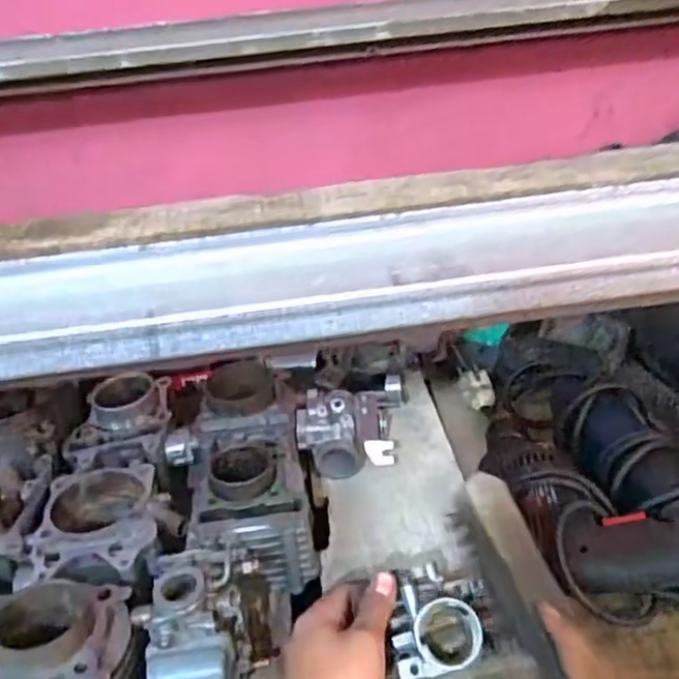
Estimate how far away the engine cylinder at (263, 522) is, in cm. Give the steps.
Edges: (285, 437), (286, 590)
True span: about 13.7 cm
Span in pixels = sqrt((286 - 285)^2 + (590 - 437)^2) = 153 px
Focal length: about 690 px
Distance from the camera = focal length * true span / span in pixels = 690 * 13.7 / 153 = 61.8 cm
